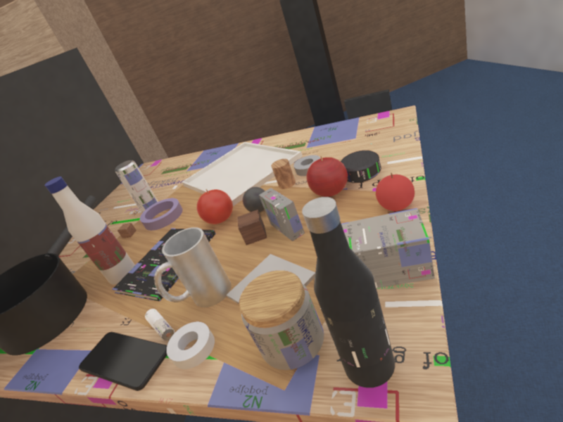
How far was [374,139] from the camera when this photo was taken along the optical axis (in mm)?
917

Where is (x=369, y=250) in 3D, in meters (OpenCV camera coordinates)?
(0.116, 0.052, 0.492)

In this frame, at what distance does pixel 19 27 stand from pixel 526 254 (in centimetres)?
239.4

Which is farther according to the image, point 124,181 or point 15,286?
point 124,181

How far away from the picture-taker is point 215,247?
0.746m

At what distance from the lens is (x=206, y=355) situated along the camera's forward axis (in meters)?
0.523

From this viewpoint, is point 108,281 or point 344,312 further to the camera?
point 108,281

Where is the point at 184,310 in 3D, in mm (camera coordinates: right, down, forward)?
(-162, 166, 621)

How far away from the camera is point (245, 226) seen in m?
0.697

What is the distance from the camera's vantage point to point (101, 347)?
1.965 ft

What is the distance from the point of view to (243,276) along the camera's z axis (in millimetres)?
646

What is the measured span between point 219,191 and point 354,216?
11.62 inches

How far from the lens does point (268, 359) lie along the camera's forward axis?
1.521 feet

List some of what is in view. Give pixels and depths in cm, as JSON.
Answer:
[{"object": "bottle", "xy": [348, 299], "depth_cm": 34.2}, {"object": "pot", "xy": [44, 304], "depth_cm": 64.9}, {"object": "cube", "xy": [251, 227], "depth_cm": 69.9}, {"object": "can", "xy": [136, 185], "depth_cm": 94.9}]

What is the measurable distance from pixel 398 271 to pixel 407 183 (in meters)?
0.182

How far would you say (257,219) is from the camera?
0.700 m

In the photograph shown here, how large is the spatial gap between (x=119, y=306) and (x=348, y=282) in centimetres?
51.4

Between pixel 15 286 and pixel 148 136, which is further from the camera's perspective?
pixel 148 136
